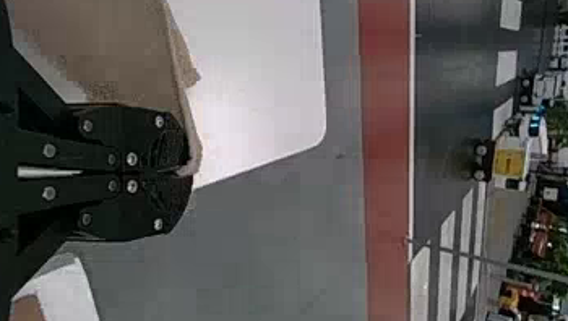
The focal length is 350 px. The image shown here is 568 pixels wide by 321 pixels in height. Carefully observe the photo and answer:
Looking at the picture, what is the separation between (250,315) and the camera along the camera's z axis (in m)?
1.769

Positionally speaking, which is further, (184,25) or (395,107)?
(395,107)

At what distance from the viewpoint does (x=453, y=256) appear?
464.5cm

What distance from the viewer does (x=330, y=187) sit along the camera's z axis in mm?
2169

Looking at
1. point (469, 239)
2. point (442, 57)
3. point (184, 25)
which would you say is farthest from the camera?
point (469, 239)

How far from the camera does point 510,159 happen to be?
15.063ft

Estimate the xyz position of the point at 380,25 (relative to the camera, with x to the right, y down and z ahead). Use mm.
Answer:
(679, -947, 2435)

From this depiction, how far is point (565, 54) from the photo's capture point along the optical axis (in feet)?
37.358

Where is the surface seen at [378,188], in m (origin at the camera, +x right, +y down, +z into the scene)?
(0.746, 0.223, 2.700)

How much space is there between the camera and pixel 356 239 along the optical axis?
8.223 ft

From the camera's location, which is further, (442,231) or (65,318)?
(442,231)

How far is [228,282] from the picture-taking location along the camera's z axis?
5.342ft

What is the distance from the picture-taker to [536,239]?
376.90 inches

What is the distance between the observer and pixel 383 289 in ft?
9.827

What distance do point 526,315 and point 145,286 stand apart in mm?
10722

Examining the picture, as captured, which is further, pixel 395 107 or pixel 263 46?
pixel 395 107

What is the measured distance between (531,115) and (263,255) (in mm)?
6491

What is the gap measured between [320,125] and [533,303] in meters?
10.463

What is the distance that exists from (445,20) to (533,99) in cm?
587.2

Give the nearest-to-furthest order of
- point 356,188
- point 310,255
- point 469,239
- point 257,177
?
point 257,177
point 310,255
point 356,188
point 469,239

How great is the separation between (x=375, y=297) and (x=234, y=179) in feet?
6.436

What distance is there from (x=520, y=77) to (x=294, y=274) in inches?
307.76

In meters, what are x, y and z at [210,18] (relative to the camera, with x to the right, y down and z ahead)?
(-0.089, -0.173, 0.443)
